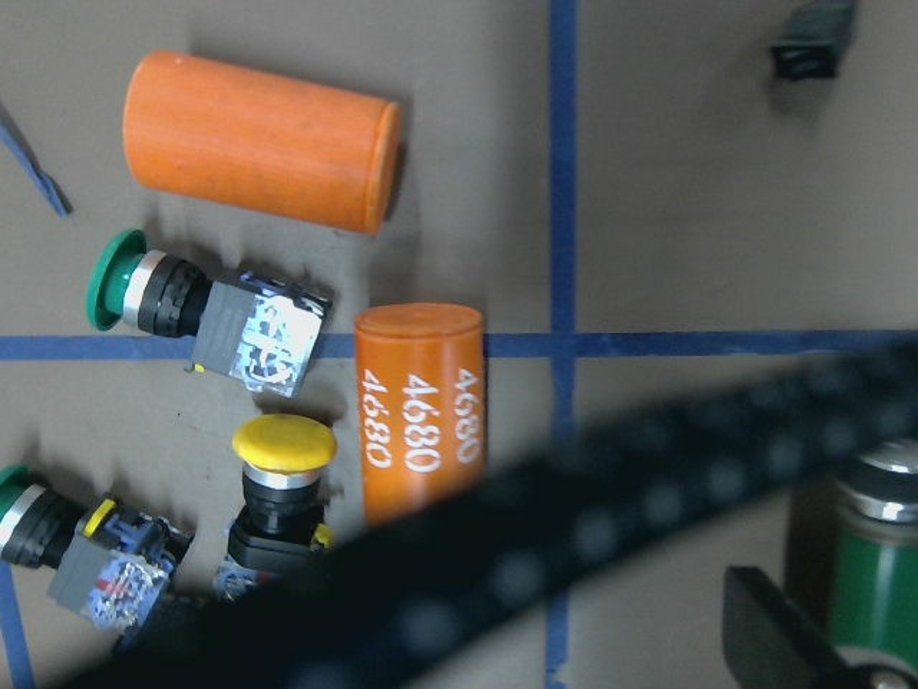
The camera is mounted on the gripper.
With respect to the gripper, is the orange cylinder at (231, 135) located on the left or on the right?
left
How far is the yellow-capped button at (273, 441) displaced sideways from the gripper fingers? In centimetres, please. Round it.
left by 8
vertical offset of the orange cylinder at (231, 135) from the tool axis in the gripper's own frame? In centimetres, please. Round it.
up by 12
What forward advance puts the fingertips level with the orange cylinder at (231, 135)? In centimetres, please. Round it. Just the number.
6
